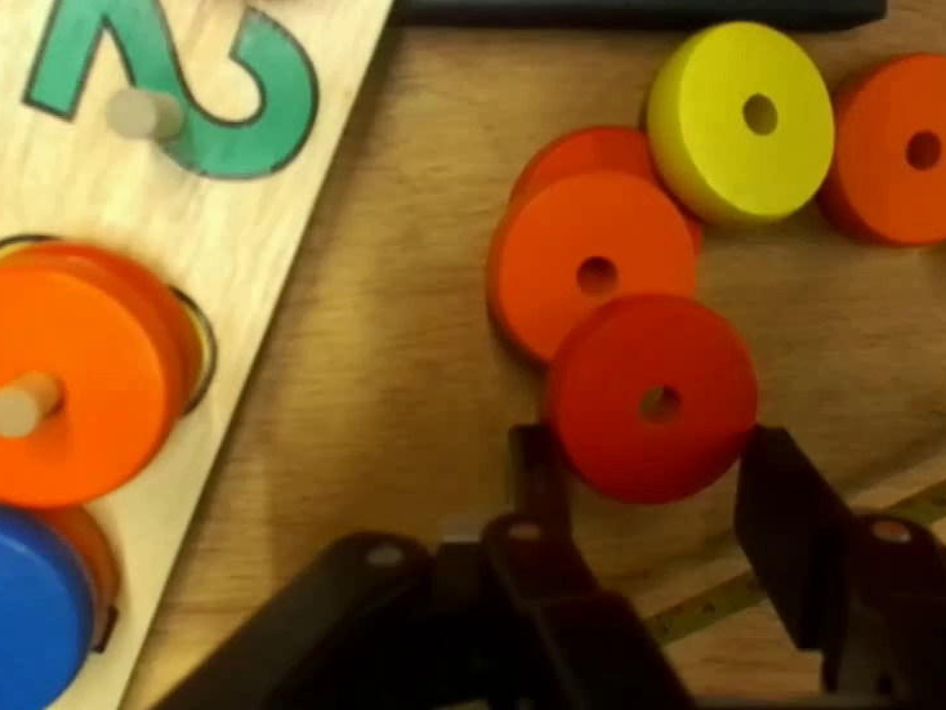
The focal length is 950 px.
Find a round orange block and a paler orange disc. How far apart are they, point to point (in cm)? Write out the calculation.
Round orange block: at (646, 366), depth ≈ 15.8 cm
Paler orange disc: at (576, 230), depth ≈ 16.3 cm
Difference across the image ≈ 2.6 cm
Depth difference = 16.3 - 15.8 = 0.5 cm
Total distance = √(difference across the image² + depth difference²) = √(2.6² + 0.5²) = 2.6 cm
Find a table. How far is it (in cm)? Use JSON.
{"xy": [942, 339], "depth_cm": 19.8}
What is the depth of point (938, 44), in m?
0.187
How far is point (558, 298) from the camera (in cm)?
16.4
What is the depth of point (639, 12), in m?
0.164
